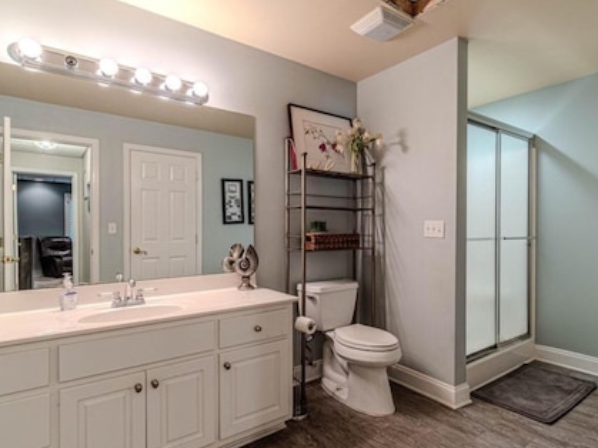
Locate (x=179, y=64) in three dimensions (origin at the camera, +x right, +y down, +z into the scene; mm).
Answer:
(-701, -957, 2291)

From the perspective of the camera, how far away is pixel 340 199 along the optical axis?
2.94 metres

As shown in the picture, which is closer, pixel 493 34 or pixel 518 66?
pixel 493 34

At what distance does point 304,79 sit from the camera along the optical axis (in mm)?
2777

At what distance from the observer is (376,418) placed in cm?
215

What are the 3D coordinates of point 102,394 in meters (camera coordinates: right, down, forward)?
(-0.79, 0.70, 1.54)

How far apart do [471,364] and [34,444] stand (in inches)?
96.6

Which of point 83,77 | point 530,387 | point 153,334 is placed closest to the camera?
point 153,334

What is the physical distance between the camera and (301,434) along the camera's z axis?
2019mm

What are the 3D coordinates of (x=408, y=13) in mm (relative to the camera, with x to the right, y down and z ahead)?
(660, -1235, 2085)

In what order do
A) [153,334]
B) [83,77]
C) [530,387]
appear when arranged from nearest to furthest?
[153,334], [83,77], [530,387]

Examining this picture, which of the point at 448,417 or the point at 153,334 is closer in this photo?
the point at 153,334

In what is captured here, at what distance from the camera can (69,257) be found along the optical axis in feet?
6.45

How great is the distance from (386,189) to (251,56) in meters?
1.35

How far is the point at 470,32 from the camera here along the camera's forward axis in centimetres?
220

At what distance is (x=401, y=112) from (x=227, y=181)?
4.52ft

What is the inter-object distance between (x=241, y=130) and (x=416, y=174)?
1.25 m

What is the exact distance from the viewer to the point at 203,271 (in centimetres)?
230

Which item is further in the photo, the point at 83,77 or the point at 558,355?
the point at 558,355

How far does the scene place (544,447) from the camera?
5.76ft

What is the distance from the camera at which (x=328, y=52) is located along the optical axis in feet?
8.40

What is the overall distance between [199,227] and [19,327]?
98 cm

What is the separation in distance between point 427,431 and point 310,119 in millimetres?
2233
